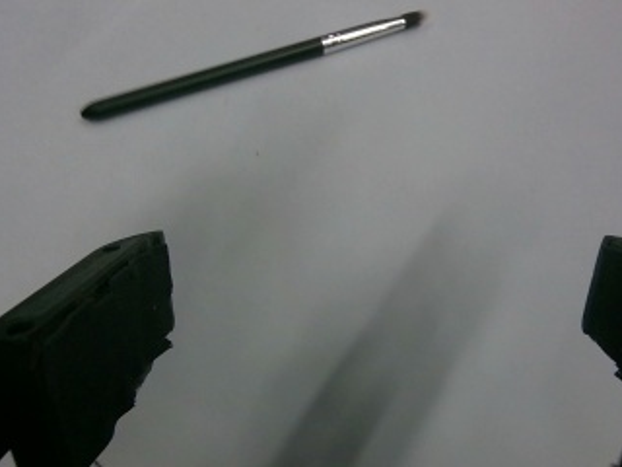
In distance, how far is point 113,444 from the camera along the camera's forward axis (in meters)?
0.14

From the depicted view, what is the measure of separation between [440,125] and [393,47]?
0.04 metres

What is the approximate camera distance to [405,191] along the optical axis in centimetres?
17.0

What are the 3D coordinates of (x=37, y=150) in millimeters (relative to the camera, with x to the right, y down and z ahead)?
(-107, -33, 173)

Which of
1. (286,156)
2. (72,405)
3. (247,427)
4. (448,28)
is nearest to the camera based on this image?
(72,405)

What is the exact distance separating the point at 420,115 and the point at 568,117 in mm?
69

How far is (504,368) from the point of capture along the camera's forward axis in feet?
0.50

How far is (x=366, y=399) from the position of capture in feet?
0.48

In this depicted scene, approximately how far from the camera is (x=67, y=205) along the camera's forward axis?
6.55 inches

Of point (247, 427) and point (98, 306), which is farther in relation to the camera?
point (247, 427)

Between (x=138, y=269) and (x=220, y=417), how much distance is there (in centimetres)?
9.0

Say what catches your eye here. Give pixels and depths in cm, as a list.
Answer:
- brush [245,65]: 18.5 cm

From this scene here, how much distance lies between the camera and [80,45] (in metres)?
0.19

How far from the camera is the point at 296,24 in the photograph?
193 mm

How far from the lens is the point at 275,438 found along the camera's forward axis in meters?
0.14

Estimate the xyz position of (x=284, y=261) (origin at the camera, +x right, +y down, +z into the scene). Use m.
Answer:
(-0.010, 0.011, 0.161)

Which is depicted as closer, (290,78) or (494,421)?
(494,421)

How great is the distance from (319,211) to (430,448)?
0.311 feet
